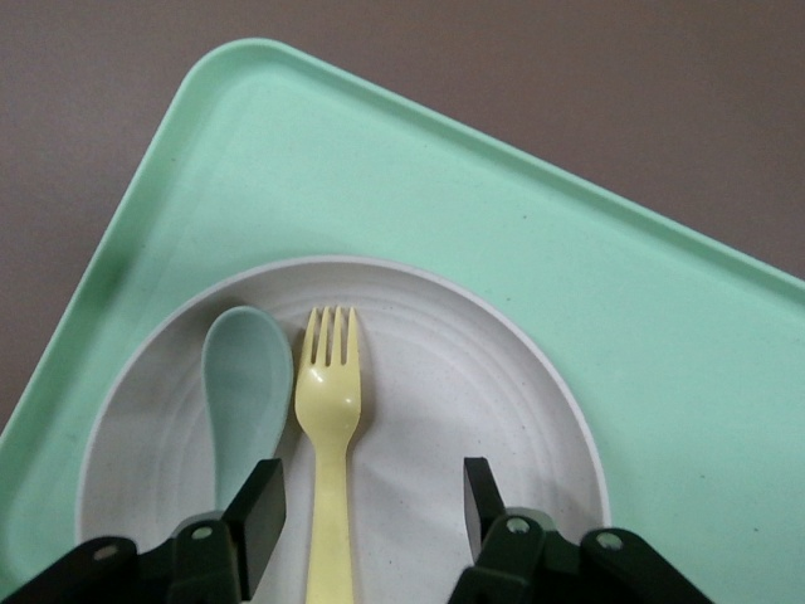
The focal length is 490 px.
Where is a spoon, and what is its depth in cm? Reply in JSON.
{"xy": [247, 361], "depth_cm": 19.8}
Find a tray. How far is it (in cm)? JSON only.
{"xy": [281, 157], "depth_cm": 22.1}
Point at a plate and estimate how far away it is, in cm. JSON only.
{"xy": [459, 386], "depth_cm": 20.0}
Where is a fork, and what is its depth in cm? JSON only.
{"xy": [328, 380], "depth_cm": 19.8}
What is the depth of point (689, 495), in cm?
19.4
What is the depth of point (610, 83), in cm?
21.2
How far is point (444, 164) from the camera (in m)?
0.214
